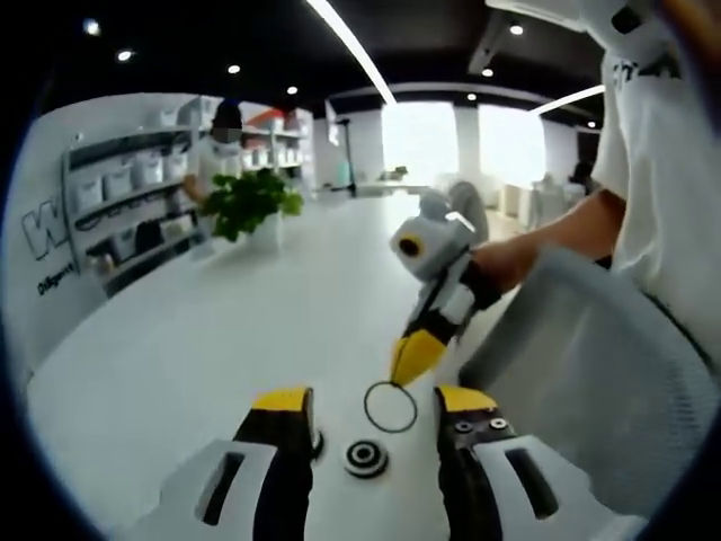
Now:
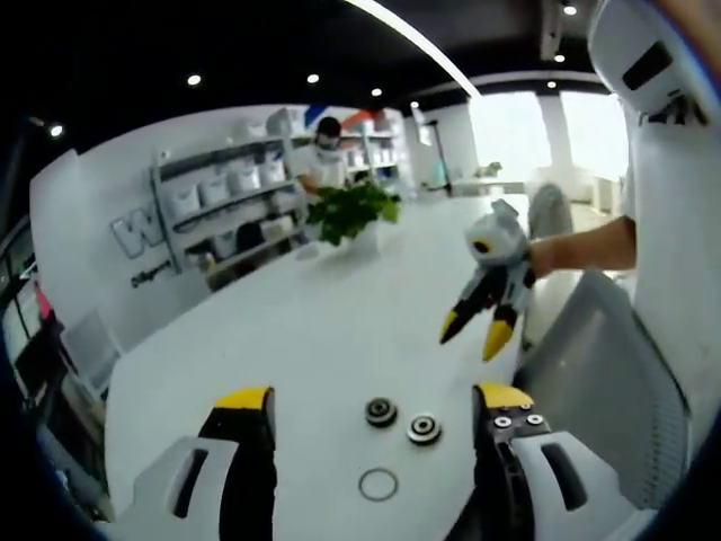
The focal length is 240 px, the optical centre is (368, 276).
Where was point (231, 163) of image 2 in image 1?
[138, 154]
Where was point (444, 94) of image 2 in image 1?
[360, 98]
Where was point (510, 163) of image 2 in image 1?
[416, 169]
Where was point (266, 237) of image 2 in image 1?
[165, 237]
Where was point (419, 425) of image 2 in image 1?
[358, 454]
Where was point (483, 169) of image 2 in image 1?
[388, 173]
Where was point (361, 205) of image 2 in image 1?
[259, 195]
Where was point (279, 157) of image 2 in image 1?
[186, 150]
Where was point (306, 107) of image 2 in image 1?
[221, 100]
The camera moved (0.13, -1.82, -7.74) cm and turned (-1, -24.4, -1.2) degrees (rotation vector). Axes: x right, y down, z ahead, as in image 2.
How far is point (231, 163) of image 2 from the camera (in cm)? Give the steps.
Match in image 1: (138, 154)
Lens distortion: too large to triangulate
Depth by eye ≈ 226.4 cm
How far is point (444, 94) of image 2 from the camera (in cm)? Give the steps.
Match in image 1: (360, 98)
Lens distortion: too large to triangulate
Depth by eye ≈ 404.6 cm
